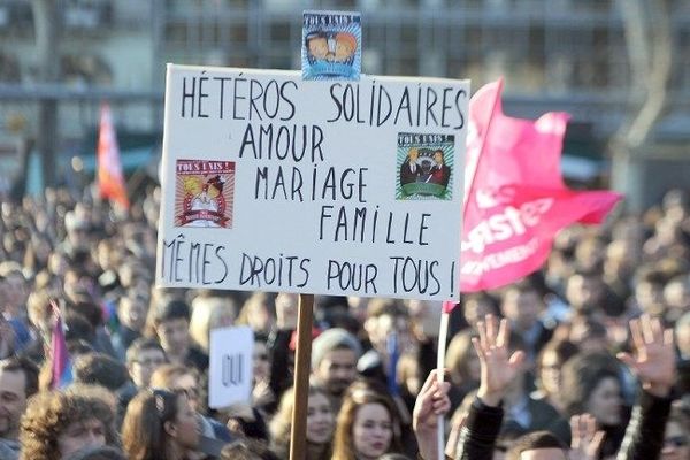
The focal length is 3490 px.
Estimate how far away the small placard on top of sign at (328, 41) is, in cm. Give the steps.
Edge pixels: (331, 11), (331, 79)
Physical size ≈ 21.2 cm
Size in the image = 79 − 11 = 68 px
Depth = focal length × physical size / size in the image = 3490 × 21.2 / 68 = 1088.1 cm
